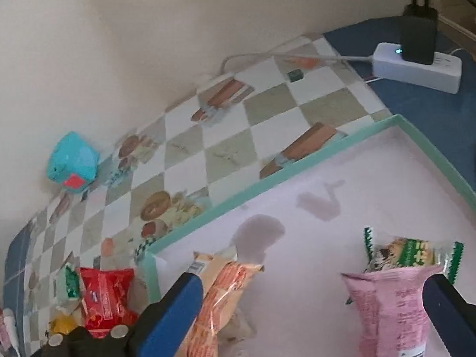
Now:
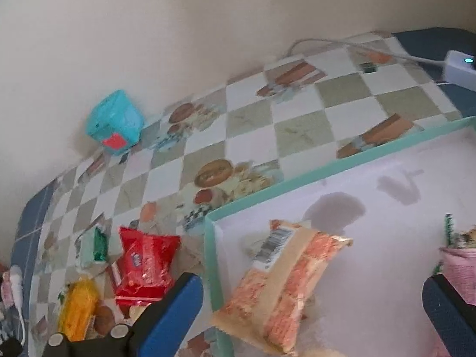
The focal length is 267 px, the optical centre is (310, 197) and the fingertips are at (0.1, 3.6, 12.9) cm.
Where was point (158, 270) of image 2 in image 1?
[114, 303]
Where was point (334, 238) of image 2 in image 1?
[243, 267]
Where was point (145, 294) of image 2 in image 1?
[106, 326]
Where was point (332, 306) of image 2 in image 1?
[256, 328]
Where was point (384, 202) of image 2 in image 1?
[303, 220]
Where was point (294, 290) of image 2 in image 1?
[205, 320]
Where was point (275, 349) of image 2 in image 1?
out of view
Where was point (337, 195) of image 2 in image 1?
[257, 218]
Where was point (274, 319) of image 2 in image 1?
[192, 346]
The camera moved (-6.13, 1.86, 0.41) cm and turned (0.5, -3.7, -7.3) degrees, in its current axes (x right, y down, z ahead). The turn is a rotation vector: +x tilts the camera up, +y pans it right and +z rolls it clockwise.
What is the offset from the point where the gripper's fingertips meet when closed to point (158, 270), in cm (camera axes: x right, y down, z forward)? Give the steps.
Match in image 1: (114, 303)
Lens distortion: too large to triangulate
Depth by eye ≈ 20.9 cm
Right of the camera ≈ -13.9 cm
Down from the camera ≈ 6.7 cm
Offset = (right, down, depth) - fingertips = (-13.9, 6.7, 20.9) - (0.1, 3.6, 12.9) = (-14.0, 3.1, 8.0) cm
Between the fingers? no
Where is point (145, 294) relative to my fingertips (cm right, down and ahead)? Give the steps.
Match in image 1: (106, 326)
Lens distortion: too large to triangulate
Depth by eye ≈ 19.6 cm
Right of the camera ≈ -15.0 cm
Down from the camera ≈ 8.8 cm
Offset = (right, down, depth) - fingertips = (-15.0, 8.8, 19.6) - (0.1, 3.6, 12.9) = (-15.1, 5.2, 6.7) cm
Between the fingers? no
